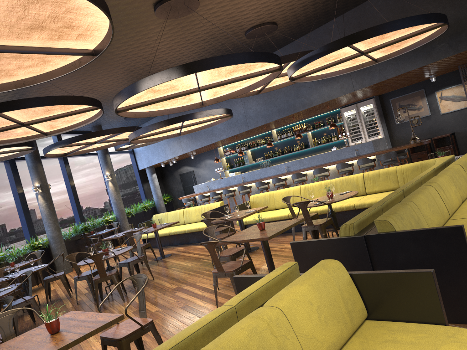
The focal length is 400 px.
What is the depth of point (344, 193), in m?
6.966
